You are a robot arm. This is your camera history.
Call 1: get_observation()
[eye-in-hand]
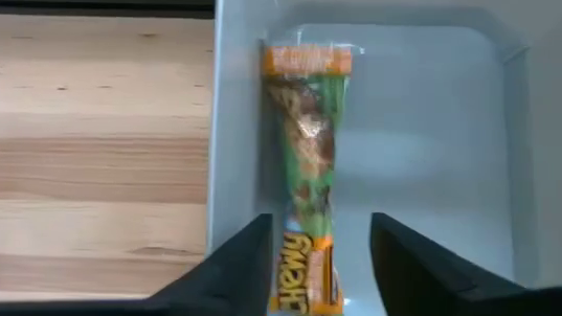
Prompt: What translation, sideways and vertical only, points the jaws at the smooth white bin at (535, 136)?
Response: right by 10.7 centimeters; up by 1.3 centimeters

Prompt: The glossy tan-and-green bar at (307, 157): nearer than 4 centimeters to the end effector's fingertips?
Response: yes

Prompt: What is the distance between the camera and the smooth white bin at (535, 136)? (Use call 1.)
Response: around 16.0 centimeters

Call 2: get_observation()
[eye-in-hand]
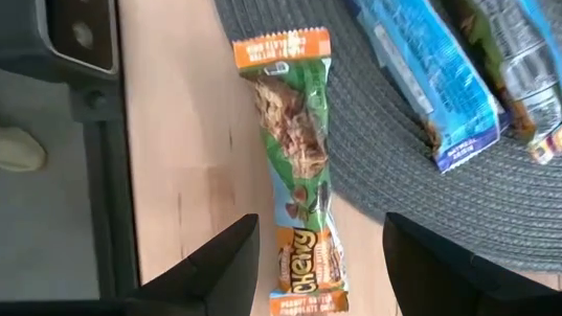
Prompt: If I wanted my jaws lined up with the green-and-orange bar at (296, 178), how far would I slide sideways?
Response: left by 0.7 centimeters

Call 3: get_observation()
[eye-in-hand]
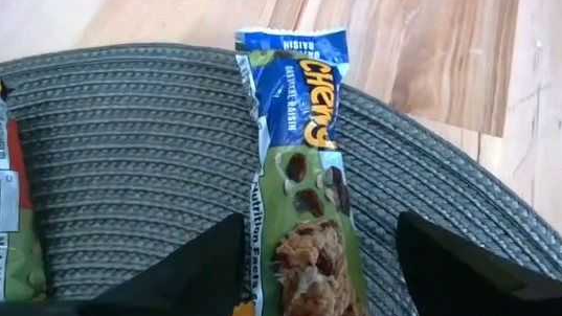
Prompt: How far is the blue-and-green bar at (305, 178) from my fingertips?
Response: around 2.1 centimeters

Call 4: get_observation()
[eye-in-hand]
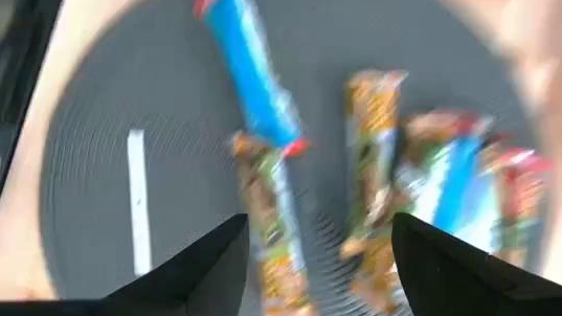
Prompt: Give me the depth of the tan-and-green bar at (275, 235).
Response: around 21.7 centimeters

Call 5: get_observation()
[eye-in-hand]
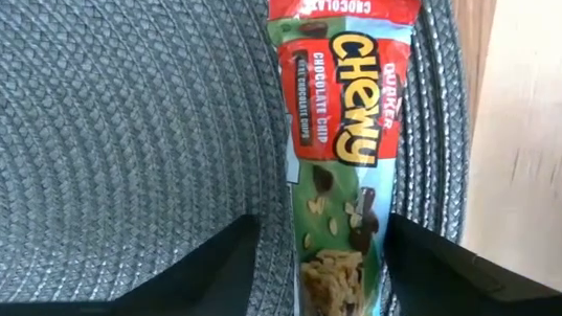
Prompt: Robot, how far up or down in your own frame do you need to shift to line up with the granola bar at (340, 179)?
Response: up by 2.4 centimeters

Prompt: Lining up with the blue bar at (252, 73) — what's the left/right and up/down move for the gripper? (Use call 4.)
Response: left by 3.4 centimeters; up by 3.6 centimeters

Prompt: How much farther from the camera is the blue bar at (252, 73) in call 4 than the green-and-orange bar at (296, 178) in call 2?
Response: 6.5 centimeters

